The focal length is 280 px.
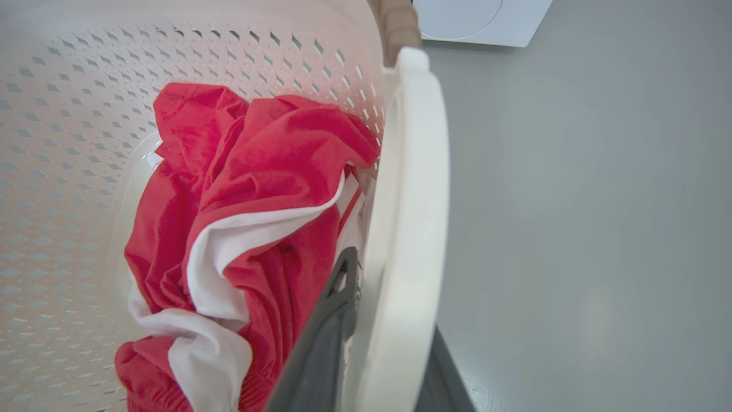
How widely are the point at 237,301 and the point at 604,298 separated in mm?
217

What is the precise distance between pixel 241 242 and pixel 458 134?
0.164 metres

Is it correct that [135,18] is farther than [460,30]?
No

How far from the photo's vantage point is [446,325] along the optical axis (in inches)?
7.51

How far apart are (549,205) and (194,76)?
24.3cm

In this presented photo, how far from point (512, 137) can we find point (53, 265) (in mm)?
349

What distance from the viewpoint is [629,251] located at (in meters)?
0.175

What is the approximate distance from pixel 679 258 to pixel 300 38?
0.254 metres

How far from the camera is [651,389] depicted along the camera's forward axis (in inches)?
6.32

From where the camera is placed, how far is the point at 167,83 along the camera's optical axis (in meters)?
0.180

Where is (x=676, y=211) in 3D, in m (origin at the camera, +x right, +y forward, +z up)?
(0.202, 0.172, -0.003)

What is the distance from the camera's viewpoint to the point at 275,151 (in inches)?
4.65

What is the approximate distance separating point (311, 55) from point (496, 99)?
0.469ft

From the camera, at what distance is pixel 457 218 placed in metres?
0.199

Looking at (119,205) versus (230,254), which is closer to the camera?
(230,254)

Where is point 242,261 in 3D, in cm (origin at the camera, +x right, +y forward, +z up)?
(-5.1, 11.8, -2.3)

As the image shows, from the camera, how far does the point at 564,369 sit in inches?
6.75

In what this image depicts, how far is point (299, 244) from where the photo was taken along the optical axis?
0.453ft

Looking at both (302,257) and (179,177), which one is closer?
(302,257)

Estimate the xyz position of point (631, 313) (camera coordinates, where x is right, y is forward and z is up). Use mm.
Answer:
(168, 169, -67)

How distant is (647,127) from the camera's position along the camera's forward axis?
0.183 m

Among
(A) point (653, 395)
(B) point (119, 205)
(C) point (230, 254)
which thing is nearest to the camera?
(C) point (230, 254)

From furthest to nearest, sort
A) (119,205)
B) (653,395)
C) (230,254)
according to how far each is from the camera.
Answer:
(119,205)
(653,395)
(230,254)
